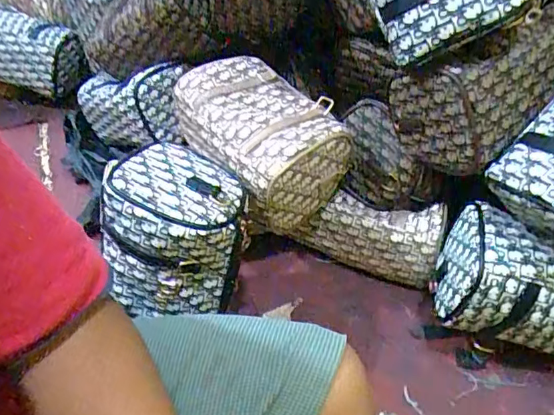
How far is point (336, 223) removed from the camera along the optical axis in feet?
2.294

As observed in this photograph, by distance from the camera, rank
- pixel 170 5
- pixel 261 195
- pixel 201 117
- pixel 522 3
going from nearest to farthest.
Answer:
pixel 522 3 < pixel 261 195 < pixel 201 117 < pixel 170 5

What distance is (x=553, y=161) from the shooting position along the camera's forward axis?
49.2 cm

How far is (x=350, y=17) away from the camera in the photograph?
733mm

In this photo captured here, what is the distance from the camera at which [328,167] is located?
2.113 ft

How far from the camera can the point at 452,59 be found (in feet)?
1.744

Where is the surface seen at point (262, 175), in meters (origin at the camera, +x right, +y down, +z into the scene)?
(-0.016, -0.037, 0.599)

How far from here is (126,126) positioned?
0.828 m

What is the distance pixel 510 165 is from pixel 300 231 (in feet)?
1.015

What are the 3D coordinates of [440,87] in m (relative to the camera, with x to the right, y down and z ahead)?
(0.173, -0.128, 0.553)

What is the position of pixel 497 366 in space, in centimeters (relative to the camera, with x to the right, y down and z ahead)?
(26.8, 19.3, 63.5)

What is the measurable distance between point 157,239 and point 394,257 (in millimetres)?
323

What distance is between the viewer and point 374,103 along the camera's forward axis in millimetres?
708

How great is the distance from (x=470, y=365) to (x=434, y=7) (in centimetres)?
41.9

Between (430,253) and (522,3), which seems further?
(430,253)

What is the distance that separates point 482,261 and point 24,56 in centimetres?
93.1

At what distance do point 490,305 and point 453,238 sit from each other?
98 mm

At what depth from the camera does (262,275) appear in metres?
0.747

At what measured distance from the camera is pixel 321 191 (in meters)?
0.657

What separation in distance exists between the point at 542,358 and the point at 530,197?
24.9 cm

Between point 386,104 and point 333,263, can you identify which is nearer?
point 386,104

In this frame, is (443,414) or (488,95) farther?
(443,414)

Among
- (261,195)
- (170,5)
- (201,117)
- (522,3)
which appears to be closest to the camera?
(522,3)
